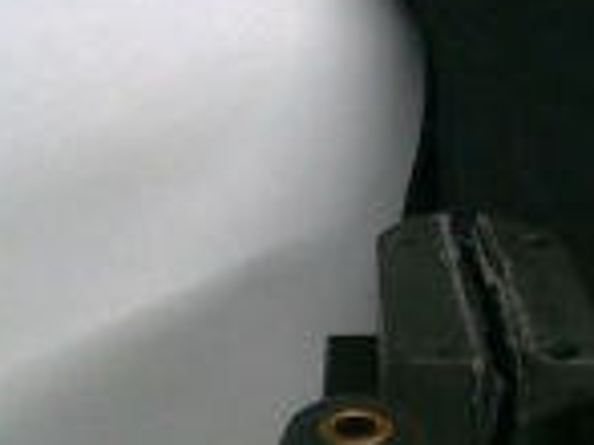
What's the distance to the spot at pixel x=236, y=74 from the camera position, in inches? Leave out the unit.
6.7
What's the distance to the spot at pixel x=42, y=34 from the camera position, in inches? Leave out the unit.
6.5
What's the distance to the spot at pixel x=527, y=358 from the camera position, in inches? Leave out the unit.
3.0
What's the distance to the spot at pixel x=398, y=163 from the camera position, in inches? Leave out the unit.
6.6
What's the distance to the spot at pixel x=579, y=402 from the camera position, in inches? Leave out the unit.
3.0
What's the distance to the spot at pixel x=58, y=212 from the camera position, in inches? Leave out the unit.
5.8
